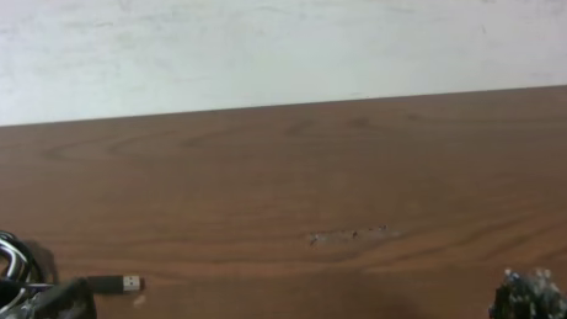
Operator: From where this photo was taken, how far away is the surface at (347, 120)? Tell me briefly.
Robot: In this image, the depth of the surface at (347, 120) is roughly 55.0 cm.
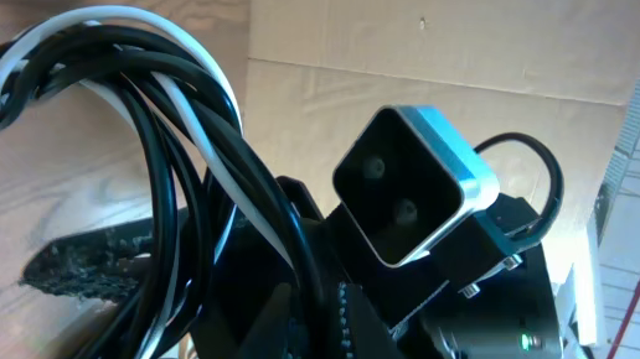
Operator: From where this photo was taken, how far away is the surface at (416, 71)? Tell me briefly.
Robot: In this image, the depth of the surface at (416, 71) is roughly 83.2 cm.
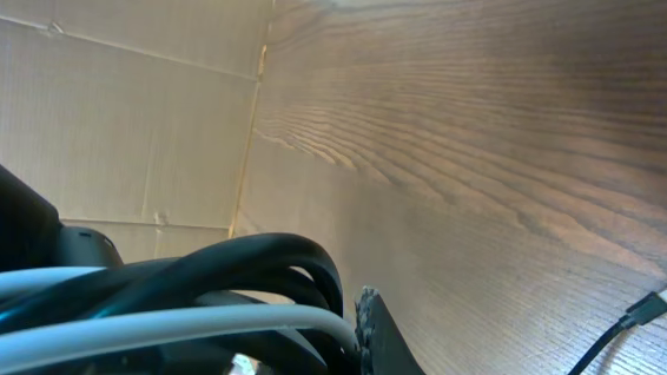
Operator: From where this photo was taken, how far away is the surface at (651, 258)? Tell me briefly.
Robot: In this image, the depth of the surface at (651, 258) is roughly 22.1 cm.
